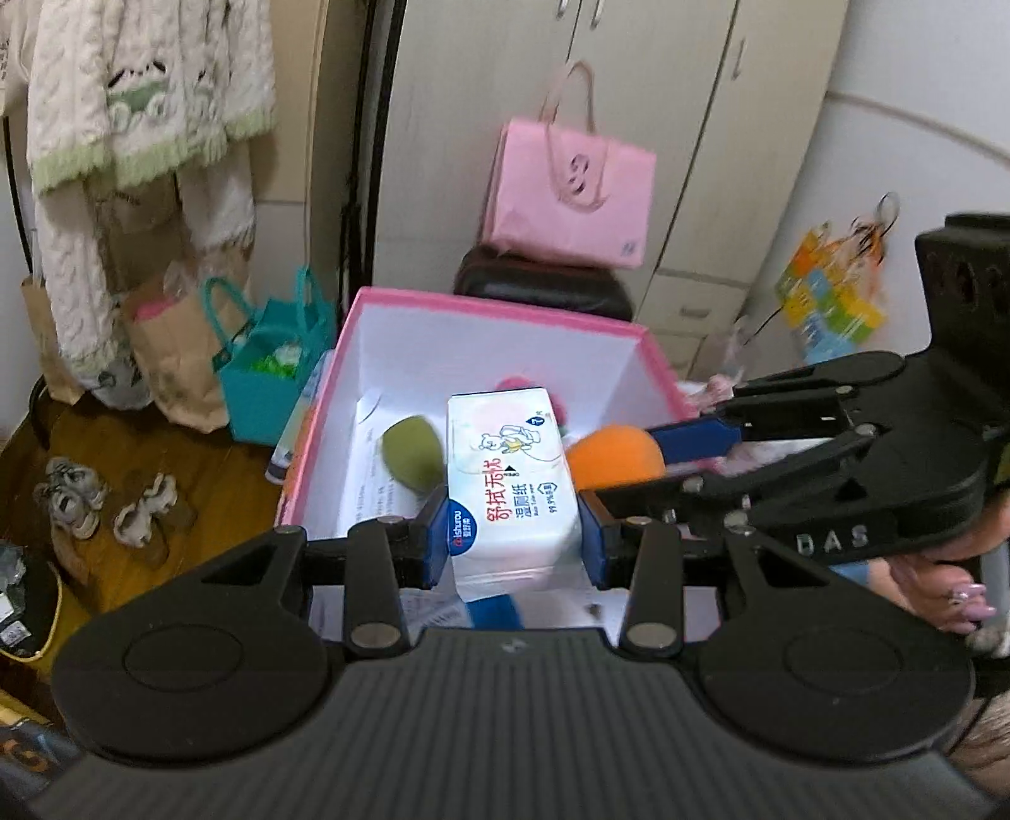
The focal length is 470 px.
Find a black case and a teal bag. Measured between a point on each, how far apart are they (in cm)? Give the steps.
Black case: at (543, 284), depth ≈ 89.6 cm
Teal bag: at (272, 360), depth ≈ 90.2 cm
Difference across the image ≈ 58.3 cm
Depth difference = 90.2 − 89.6 = 0.6 cm
Straight-line distance = √(difference across the image² + depth difference²) = √(58.3² + 0.6²) = 58.3 cm
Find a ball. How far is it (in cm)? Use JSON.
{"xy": [616, 456], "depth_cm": 16.9}
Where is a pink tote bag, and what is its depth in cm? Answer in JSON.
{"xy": [569, 196], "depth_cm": 85.7}
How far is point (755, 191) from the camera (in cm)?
102.1
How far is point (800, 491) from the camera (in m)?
0.110
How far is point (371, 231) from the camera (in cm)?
89.9
